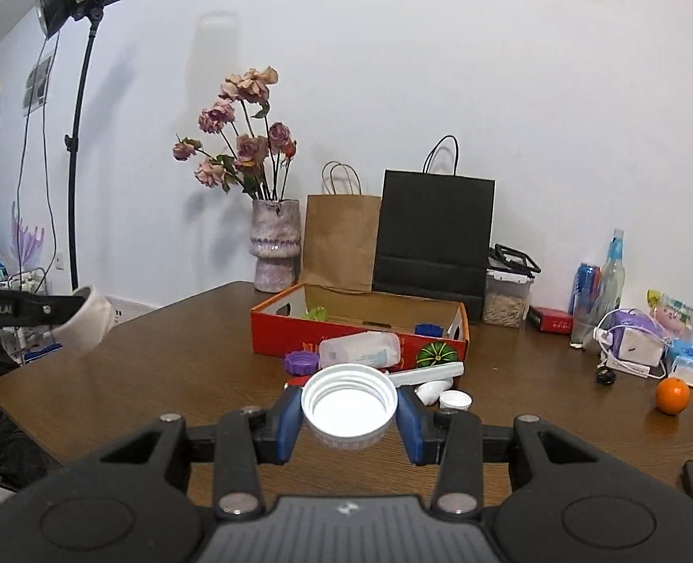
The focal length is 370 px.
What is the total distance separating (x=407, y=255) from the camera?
828mm

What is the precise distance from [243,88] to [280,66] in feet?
1.239

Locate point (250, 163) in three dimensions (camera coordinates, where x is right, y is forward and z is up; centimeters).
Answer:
(-21.9, 80.8, 27.3)

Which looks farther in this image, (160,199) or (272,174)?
(160,199)

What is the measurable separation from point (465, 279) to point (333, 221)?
1.156ft

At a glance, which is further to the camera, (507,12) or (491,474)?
(507,12)

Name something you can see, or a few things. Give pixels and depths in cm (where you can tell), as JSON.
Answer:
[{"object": "white bar", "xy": [429, 373], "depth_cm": 45.6}, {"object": "white plastic cap", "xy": [349, 408], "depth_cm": 13.1}, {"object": "orange", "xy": [672, 395]}, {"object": "small white cap", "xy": [455, 400]}, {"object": "purple scalloped lid", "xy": [301, 362], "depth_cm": 50.7}, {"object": "translucent plastic bottle", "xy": [362, 350], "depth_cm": 43.8}]

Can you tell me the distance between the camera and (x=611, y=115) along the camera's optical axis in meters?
0.696

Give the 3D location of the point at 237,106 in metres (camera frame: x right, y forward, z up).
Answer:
(-0.324, 0.994, 0.527)

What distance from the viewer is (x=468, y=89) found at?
0.808 meters

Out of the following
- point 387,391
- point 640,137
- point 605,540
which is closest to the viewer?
point 605,540

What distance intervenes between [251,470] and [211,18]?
1386 millimetres

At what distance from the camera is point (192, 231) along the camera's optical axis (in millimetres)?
1138

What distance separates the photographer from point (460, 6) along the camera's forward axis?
760mm

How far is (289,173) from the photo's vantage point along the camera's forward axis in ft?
3.269

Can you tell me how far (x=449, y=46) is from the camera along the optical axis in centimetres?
79.7

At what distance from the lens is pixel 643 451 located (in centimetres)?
31.5

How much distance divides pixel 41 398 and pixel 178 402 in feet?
0.689
